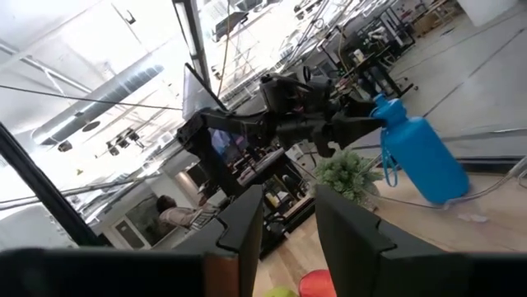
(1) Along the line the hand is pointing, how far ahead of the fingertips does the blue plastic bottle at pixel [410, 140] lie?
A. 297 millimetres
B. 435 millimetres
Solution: A
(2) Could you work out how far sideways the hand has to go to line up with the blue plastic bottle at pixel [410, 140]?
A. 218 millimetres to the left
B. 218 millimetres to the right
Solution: B
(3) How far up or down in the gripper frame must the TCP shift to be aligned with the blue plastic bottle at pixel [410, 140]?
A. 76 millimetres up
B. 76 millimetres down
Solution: B
